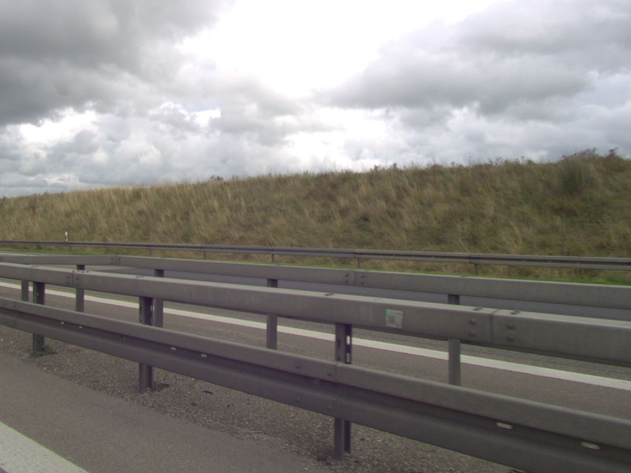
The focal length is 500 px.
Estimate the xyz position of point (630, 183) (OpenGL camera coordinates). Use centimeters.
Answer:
(1432, 241, -2536)

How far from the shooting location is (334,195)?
109 ft

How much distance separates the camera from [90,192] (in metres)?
52.0

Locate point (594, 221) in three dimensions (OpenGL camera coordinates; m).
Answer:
(11.99, 0.69, -23.87)

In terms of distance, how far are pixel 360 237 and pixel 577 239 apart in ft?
32.6

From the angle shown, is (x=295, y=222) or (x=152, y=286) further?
(x=295, y=222)

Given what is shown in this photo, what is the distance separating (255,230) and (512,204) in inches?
586

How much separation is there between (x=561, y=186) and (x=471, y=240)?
576cm

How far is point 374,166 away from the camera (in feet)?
114

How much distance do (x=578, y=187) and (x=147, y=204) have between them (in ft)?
106

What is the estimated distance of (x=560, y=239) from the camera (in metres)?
23.6

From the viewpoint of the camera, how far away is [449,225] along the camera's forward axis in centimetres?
2672

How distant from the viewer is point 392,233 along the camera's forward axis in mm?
27735

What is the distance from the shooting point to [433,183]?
30816 millimetres

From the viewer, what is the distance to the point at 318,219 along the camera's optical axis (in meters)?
31.2

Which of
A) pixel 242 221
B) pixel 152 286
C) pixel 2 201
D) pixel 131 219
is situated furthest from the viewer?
pixel 2 201

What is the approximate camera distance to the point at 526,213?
84.5ft

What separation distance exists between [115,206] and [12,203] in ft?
86.5

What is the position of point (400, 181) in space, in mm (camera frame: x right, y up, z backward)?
(5150, 3346, -32161)

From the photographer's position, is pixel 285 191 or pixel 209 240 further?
pixel 285 191

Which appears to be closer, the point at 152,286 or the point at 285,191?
the point at 152,286

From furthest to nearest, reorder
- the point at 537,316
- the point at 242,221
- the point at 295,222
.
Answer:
the point at 242,221, the point at 295,222, the point at 537,316

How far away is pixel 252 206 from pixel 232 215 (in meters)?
1.64
